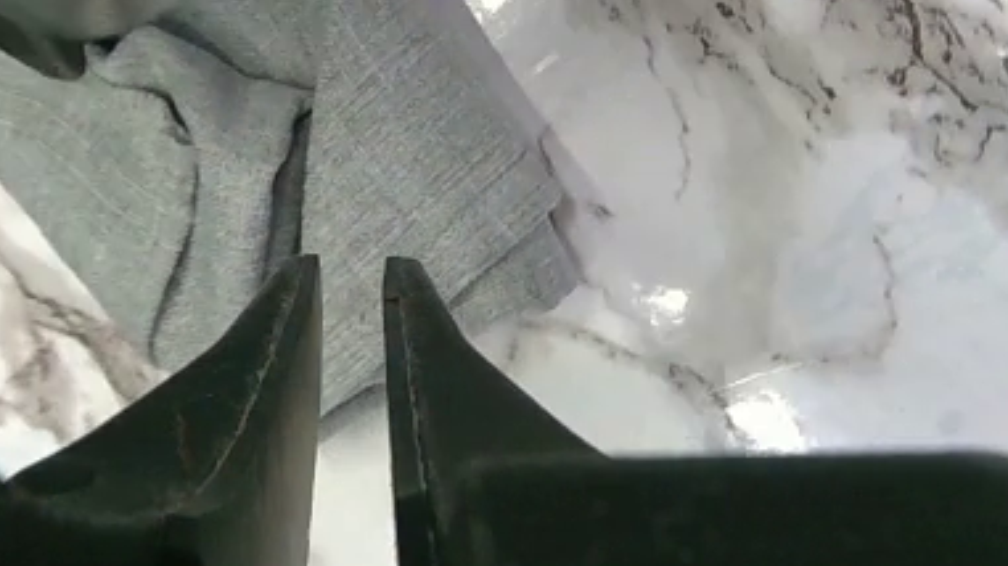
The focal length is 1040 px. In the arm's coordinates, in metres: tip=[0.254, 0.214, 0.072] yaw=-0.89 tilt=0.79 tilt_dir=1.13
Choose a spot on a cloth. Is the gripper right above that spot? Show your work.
Cloth: pixel (300, 112)
Where the gripper would land: (442, 222)
Gap right in the image: about -0.031 m
Gap up in the image: about 0.017 m
Image right, in the arm's axes = (cos(yaw), sin(yaw)) = (cos(-0.89), sin(-0.89)) = (0.629, -0.777)
Image up, in the arm's axes = (-sin(yaw), cos(yaw)) = (0.777, 0.629)
Move = gap right * image right + gap up * image up = -0.031 * (0.629, -0.777) + 0.017 * (0.777, 0.629) = (-0.006, 0.035) m
Goal = tip + move = (0.254, 0.214) + (-0.006, 0.035) = (0.248, 0.249) m
Distance to move = sqrt((-0.006)^2 + 0.035^2) = 0.036 m
Lined up (within 0.02 m)? 0.036 >= 0.02, so no
